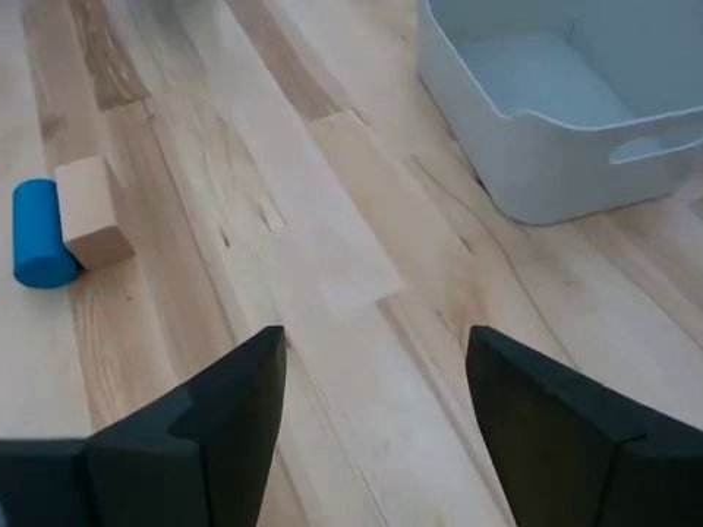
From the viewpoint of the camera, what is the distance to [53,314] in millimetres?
257

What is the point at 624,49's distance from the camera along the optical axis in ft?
1.085

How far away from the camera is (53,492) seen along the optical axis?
3.4cm

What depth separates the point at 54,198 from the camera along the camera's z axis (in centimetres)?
27.2

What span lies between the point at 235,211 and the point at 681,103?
282 mm

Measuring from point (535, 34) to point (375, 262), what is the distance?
0.818 ft

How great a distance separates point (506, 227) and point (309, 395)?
151 millimetres

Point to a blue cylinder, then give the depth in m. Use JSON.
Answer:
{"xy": [38, 233], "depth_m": 0.253}

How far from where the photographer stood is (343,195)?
0.301 meters

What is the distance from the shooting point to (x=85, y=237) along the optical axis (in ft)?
0.827

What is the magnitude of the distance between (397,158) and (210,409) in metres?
0.271

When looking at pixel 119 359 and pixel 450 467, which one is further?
pixel 119 359

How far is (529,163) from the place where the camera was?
0.246 meters

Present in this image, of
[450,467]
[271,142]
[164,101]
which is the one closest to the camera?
[450,467]

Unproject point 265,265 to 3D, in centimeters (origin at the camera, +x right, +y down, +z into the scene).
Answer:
(-4.9, 0.1, 27.2)

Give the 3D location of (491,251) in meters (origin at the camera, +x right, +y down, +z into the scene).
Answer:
(0.080, -0.007, 0.276)

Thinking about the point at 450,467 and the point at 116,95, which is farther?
the point at 116,95

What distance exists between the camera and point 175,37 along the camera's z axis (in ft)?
1.317

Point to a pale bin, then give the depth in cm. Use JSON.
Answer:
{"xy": [593, 101], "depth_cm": 34.2}
